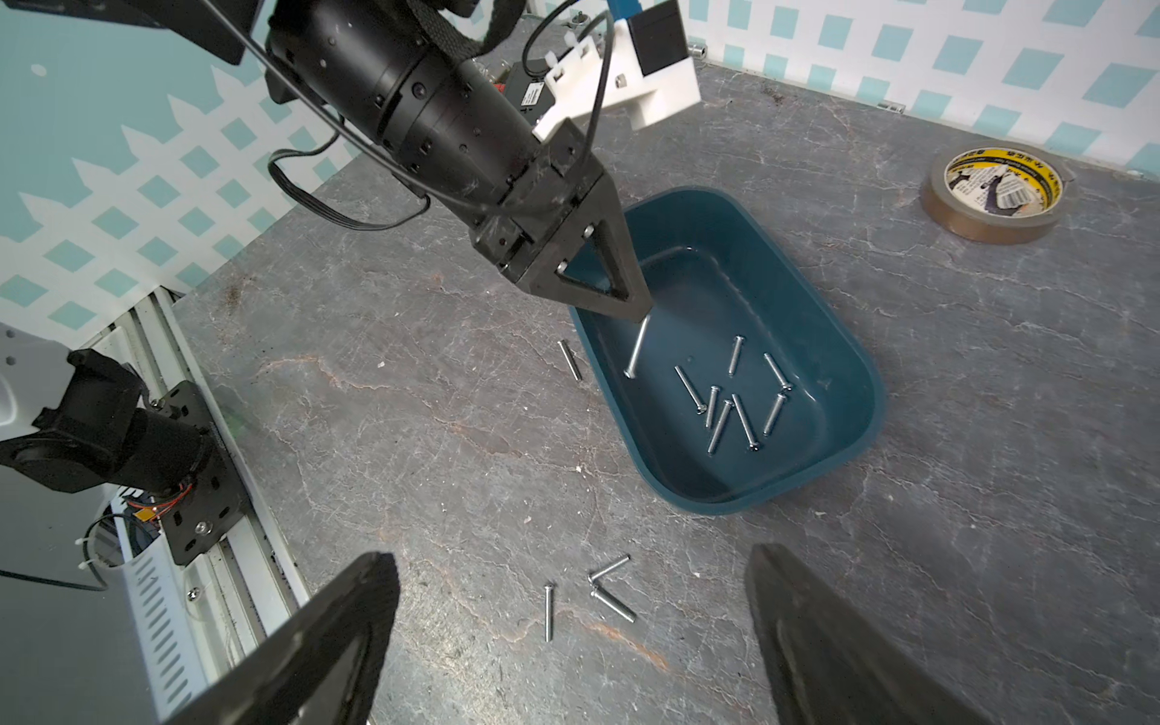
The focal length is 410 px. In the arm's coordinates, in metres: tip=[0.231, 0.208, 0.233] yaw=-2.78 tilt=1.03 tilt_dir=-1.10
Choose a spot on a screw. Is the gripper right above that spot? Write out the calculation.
Screw: at (743, 416)
Spot straight below the gripper: (634, 608)
Gap right in the picture ≈ 0.097 m
Gap up in the picture ≈ 0.123 m
Picture right, in the arm's axes = (cos(yaw), sin(yaw)) = (cos(-2.78), sin(-2.78)) = (-0.935, -0.354)
Picture up, in the arm's axes = (-sin(yaw), cos(yaw)) = (0.354, -0.935)
Move = gap right * picture right + gap up * picture up = 0.097 * (-0.935, -0.354) + 0.123 * (0.354, -0.935) = (-0.047, -0.149) m
New position = tip + move = (0.231, 0.208) + (-0.047, -0.149) = (0.184, 0.059) m
Length of the move = sqrt((-0.047)^2 + (-0.149)^2) = 0.156 m
Lined up (within 0.02 m)? 0.156 >= 0.02, so no
